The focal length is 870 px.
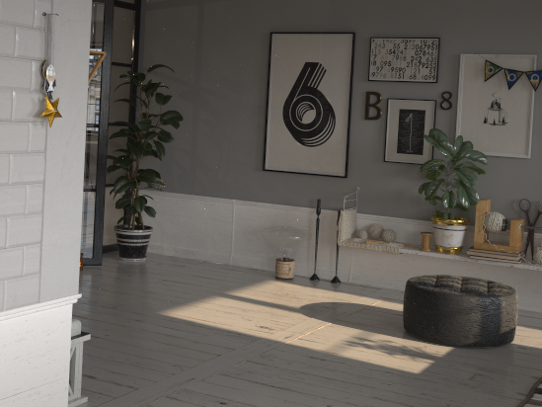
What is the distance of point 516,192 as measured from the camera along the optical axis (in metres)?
6.80

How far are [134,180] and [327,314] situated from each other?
2399 millimetres

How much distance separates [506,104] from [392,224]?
53.5 inches

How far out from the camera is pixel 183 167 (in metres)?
8.26

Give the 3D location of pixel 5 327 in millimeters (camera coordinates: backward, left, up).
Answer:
(-3379, 1021, -474)

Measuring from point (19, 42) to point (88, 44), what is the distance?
40 cm

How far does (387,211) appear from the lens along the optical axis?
731 cm

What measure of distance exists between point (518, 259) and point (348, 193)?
61.7 inches

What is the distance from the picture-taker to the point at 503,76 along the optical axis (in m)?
6.76

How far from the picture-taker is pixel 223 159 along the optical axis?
8033 millimetres

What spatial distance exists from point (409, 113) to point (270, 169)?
54.3 inches

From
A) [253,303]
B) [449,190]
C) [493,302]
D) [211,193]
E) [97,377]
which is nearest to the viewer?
[97,377]

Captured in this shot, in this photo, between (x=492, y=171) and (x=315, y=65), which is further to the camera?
(x=315, y=65)

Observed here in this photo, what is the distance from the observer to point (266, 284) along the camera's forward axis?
7193mm

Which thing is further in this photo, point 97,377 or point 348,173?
point 348,173

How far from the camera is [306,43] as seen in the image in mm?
7531

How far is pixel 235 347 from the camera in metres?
5.26

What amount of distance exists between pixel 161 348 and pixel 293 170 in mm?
2876

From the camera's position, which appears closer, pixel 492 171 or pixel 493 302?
pixel 493 302

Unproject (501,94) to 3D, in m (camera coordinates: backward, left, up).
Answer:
(-6.78, -1.79, 0.85)

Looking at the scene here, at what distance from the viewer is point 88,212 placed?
750cm

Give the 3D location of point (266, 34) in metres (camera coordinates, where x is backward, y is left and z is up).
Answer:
(-7.74, 0.04, 1.52)

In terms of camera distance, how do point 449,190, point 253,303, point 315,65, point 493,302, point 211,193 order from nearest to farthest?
point 493,302 < point 253,303 < point 449,190 < point 315,65 < point 211,193
